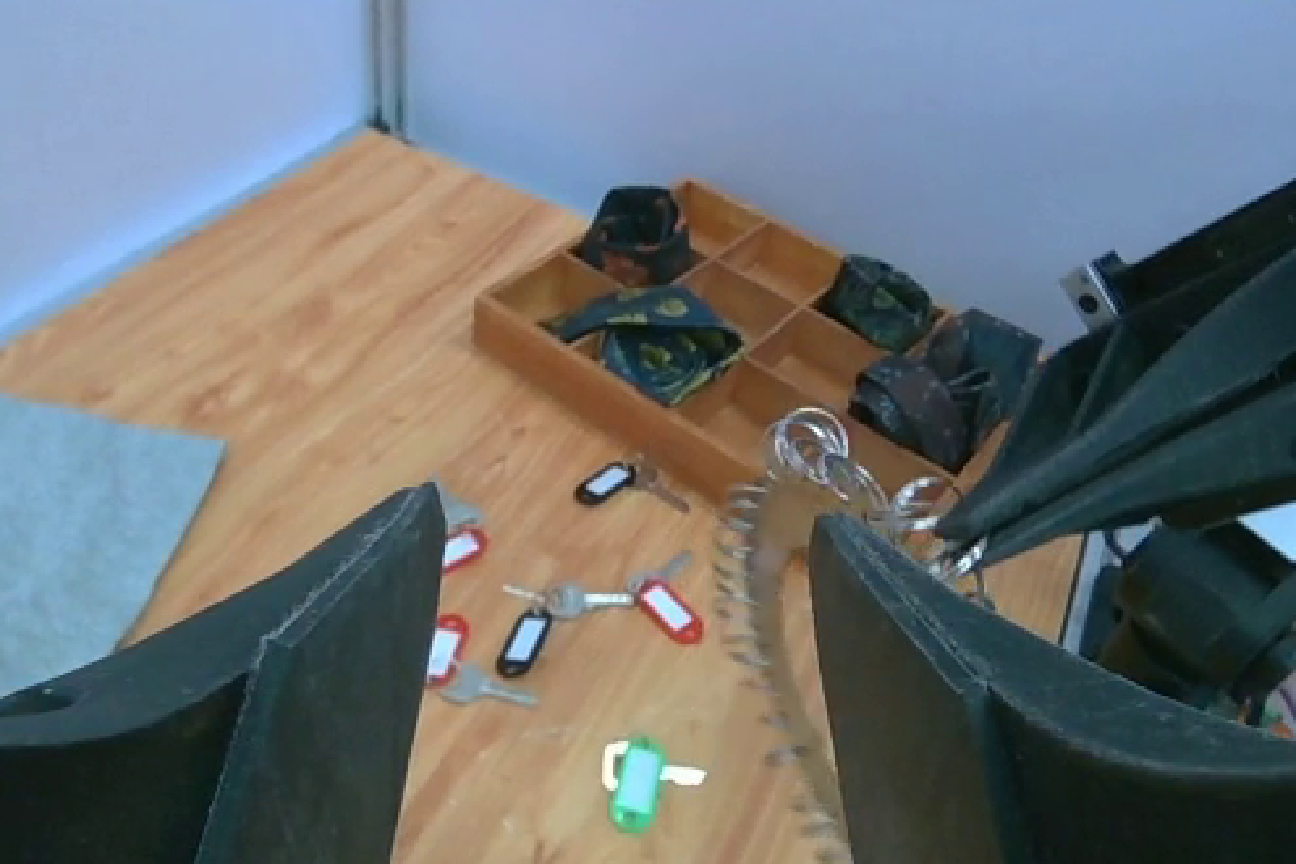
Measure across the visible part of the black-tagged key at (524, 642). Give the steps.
Actual span ≈ 4.2 cm
Edges: (508, 676), (541, 610)
Apparent span = sqrt((541 - 508)^2 + (676 - 610)^2) = 74 px
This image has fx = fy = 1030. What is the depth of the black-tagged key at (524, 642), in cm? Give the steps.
Distance from the camera = focal length * actual span / apparent span = 1030 * 4.2 / 74 = 58.5 cm
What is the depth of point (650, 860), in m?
0.50
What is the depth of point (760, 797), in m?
0.53
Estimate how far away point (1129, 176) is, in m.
0.73
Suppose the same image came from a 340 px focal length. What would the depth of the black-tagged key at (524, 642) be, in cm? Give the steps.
Distance from the camera = focal length * actual span / apparent span = 340 * 4.2 / 74 = 19.3 cm
